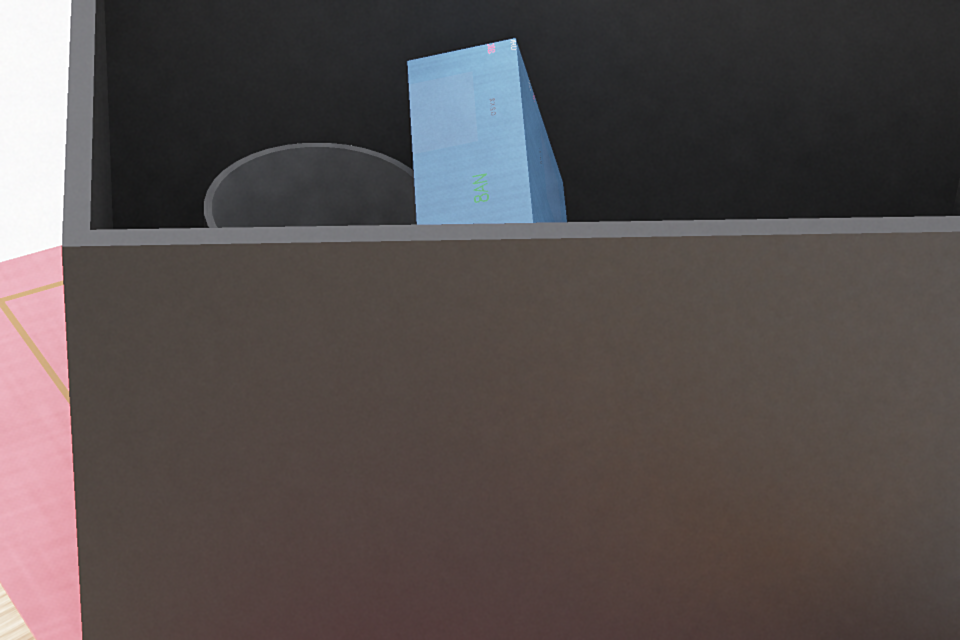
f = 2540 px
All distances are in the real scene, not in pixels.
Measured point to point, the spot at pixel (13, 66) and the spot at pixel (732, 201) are 185 centimeters apart.
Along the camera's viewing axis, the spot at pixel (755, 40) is 105 centimeters out.
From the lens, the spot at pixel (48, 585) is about 96 centimeters away.
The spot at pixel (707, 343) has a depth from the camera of 82 centimeters.
